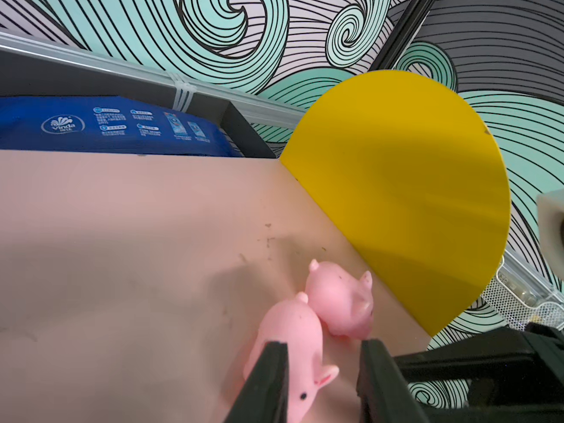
Query: What does the small pig located at 342,304 measure across? Answer in mm.
Result: 41 millimeters
Query: What's the range from the camera to the small pig located at 342,304? Answer in mm.
Result: 168 millimeters
